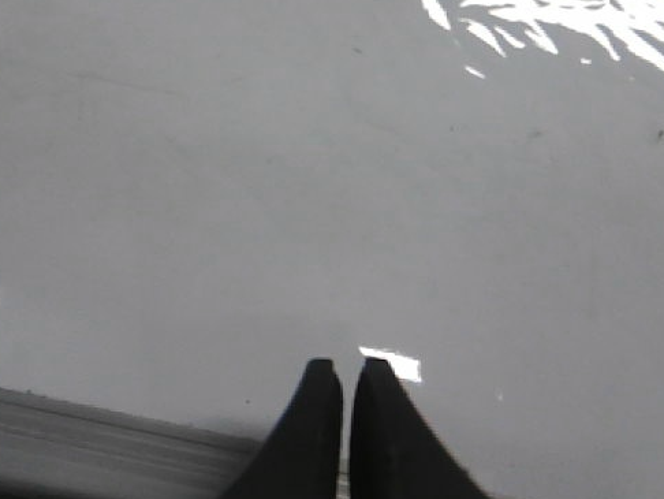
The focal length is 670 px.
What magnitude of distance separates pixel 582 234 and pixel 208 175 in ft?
0.300

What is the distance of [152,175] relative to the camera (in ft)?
0.524

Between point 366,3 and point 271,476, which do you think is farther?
point 366,3

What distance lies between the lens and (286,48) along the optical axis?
0.163 metres

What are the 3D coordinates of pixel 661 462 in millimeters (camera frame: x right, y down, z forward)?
(78, 50, 161)

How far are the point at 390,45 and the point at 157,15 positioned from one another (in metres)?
0.057

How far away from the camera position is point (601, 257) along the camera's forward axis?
162mm

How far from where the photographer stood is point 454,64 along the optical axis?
0.165 metres

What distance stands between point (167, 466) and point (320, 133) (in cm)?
8.3

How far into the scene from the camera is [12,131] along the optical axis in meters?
0.159

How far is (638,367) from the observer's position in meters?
0.162

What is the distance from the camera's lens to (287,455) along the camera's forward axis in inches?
3.27

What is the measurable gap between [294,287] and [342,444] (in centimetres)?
3.7

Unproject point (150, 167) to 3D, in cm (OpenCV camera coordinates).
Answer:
(-4.3, -1.9, 16.0)

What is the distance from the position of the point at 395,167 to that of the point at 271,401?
0.062m

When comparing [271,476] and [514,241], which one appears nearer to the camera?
[271,476]

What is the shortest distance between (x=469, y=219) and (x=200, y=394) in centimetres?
7.5

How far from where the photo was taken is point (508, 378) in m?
0.161

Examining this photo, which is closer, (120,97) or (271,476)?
(271,476)

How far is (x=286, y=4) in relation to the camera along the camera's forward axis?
6.47 inches

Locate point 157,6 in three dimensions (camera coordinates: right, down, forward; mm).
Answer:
(-42, -59, 162)
